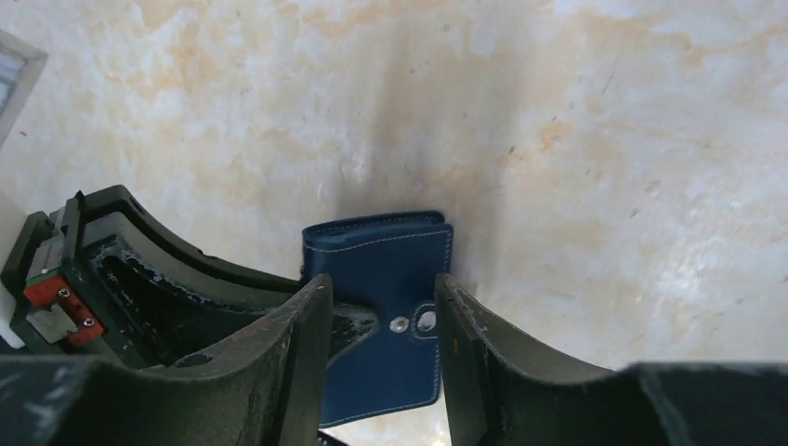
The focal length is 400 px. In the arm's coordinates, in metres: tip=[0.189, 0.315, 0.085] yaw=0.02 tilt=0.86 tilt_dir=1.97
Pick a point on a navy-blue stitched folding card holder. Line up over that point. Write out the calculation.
Navy-blue stitched folding card holder: at (381, 253)
Going straight down, the gripper lands at: (422, 262)
Gap right in the picture ≈ -0.014 m
Gap up in the picture ≈ 0.005 m
Picture right, in the arm's axes = (cos(yaw), sin(yaw)) = (cos(0.02), sin(0.02)) = (1.000, 0.020)
Picture up, in the arm's axes = (-sin(yaw), cos(yaw)) = (-0.020, 1.000)
Move = gap right × picture right + gap up × picture up = -0.014 × (1.000, 0.020) + 0.005 × (-0.020, 1.000) = (-0.014, 0.005) m
New position = tip + move = (0.189, 0.315) + (-0.014, 0.005) = (0.175, 0.320) m
Distance to move = √((-0.014)² + 0.005²) = 0.015 m
Lined up before moving (within 0.02 m)? 0.015 < 0.02, so yes
